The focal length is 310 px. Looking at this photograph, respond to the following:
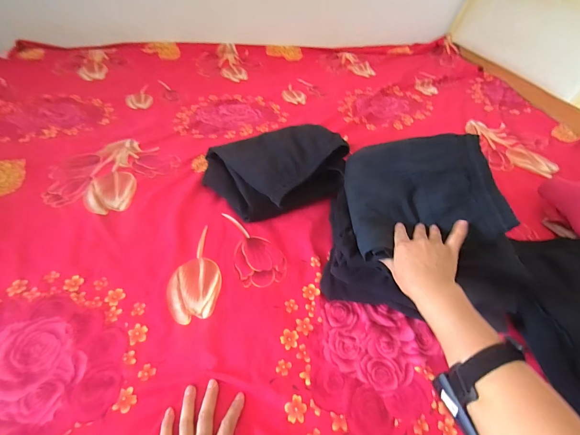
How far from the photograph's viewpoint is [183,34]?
1.461 meters

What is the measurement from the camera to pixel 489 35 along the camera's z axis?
1.264m

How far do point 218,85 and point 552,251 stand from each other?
119.8cm

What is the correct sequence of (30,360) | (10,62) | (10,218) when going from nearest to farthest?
(30,360)
(10,218)
(10,62)

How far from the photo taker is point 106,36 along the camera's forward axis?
1497 mm

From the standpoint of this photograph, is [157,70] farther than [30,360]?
Yes

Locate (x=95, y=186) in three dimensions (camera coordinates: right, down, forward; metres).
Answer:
(-0.461, -0.073, 0.732)

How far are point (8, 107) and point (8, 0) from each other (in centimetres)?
81.9

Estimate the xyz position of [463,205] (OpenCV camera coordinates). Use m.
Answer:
(0.277, -0.019, 0.491)

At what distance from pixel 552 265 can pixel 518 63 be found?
97.4cm

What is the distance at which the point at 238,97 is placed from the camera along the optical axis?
3.877ft

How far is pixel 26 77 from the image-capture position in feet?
3.939

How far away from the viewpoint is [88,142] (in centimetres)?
88.5

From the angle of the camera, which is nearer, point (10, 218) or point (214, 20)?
point (10, 218)

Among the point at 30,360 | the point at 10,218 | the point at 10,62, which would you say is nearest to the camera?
the point at 30,360

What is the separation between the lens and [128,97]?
112.9cm

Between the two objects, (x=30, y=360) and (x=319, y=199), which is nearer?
(x=30, y=360)

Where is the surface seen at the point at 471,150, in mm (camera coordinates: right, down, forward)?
(322, -119, 547)

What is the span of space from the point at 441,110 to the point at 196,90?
3.065ft

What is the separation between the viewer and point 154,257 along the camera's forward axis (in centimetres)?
59.1

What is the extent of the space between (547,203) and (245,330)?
2.370 ft

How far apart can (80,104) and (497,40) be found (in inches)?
63.05

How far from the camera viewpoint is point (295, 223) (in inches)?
26.43
